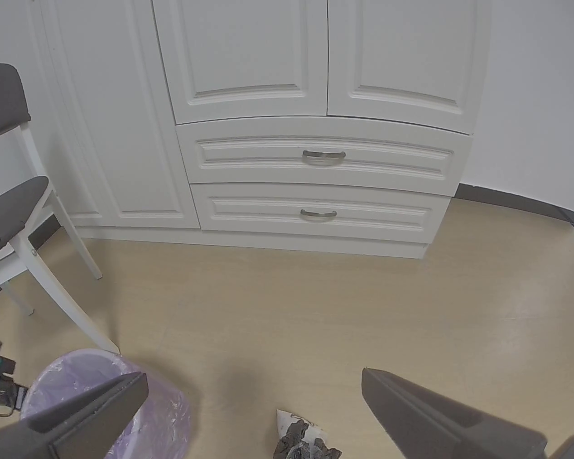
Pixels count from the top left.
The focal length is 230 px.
Give me the depth of the point at (237,182). Answer in a sentence.
It's 26.9 in away.

Judging by depth only, is the point at (73,161) nearer to the viewer than the point at (278,105)? (yes/no)
no

What is the depth value of the point at (67,193)? Answer in a sentence.
The camera is 28.6 in from the point at (67,193).

hey which is further back, the point at (230,66) or the point at (189,260)
Answer in a sentence.
I'd go with the point at (189,260).

How much is the distance from the point at (73,161) to the point at (237,182)? Tell me briefly.
Straight line: 25.2 in.

